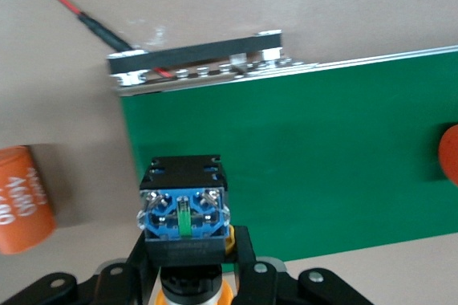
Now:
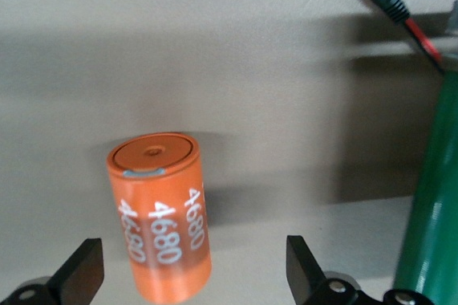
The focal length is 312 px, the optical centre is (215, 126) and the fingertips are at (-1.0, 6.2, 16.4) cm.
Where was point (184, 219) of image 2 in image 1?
[8, 195]
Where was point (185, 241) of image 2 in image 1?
[14, 210]
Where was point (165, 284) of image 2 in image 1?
[6, 238]
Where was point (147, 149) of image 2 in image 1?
out of view
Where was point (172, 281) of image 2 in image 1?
[10, 236]
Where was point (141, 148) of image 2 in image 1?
out of view
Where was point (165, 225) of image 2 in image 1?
out of view
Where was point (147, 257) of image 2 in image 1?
out of view
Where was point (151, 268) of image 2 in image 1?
out of view
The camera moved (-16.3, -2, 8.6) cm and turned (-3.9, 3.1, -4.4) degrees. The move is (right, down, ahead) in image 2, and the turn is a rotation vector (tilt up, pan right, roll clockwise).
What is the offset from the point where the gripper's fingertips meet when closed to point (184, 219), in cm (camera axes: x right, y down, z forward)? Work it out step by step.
In image 1: (8, 195)
Lens distortion: small
Corrected for the turn = (8, 195) rotated by (3.9, -3.1, 4.4) degrees = (-19, 158)
Parallax in x = -19 - 184 = -203 px
Pixels from centre = -19 - 215 = -234 px
Depth = (focal length * move right - pixels from centre * move ahead) / parallax = (312 * (-16.3) - (-234) * 8.6) / (-203) = (-5085.6 - (-2012.4)) / (-203) = -3073.2 / (-203) = 15.1 cm
Right of the camera = (x - centre x) * depth / focal length = (184 - 215) * 15.1 / 312 = -1.5 cm
Down from the camera = (y - centre y) * depth / focal length = (219 - 126) * 15.1 / 312 = 4.5 cm
From the fingertips = (right, down, depth) - fingertips = (-1.5, 4.5, 15.1) - (-1.0, 6.2, 16.4) = (-0.5, -1.7, -1.3) cm
Between the fingers? maybe
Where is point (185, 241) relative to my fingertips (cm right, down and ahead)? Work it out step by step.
In image 1: (14, 210)
Lens distortion: small
Corrected for the turn = (14, 210) rotated by (3.9, -3.1, 4.4) degrees = (-13, 174)
Parallax in x = -13 - 185 = -198 px
Pixels from centre = -13 - 215 = -228 px
Depth = (focal length * move right - pixels from centre * move ahead) / parallax = (312 * (-16.3) - (-228) * 8.6) / (-198) = (-5085.6 - (-1960.8)) / (-198) = -3124.8 / (-198) = 15.8 cm
Right of the camera = (x - centre x) * depth / focal length = (185 - 215) * 15.8 / 312 = -1.5 cm
Down from the camera = (y - centre y) * depth / focal length = (241 - 126) * 15.8 / 312 = 5.8 cm
From the fingertips = (right, down, depth) - fingertips = (-1.5, 5.8, 15.8) - (-1.0, 6.2, 16.4) = (-0.5, -0.4, -0.6) cm
Between the fingers? yes
